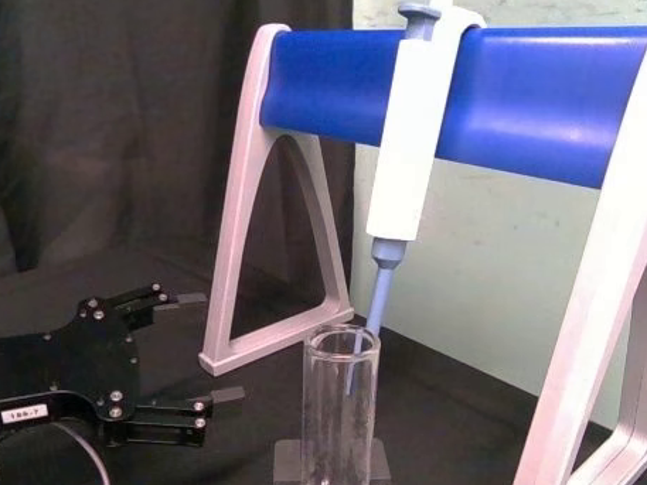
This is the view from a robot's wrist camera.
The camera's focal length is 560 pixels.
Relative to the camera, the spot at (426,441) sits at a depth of 39.8 centimetres.
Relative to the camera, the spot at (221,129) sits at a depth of 77.8 centimetres.
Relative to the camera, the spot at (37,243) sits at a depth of 67.6 centimetres.
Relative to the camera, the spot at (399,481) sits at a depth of 36.2 centimetres.
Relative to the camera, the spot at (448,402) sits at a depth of 44.2 centimetres.
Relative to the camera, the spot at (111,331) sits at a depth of 30.4 centimetres.
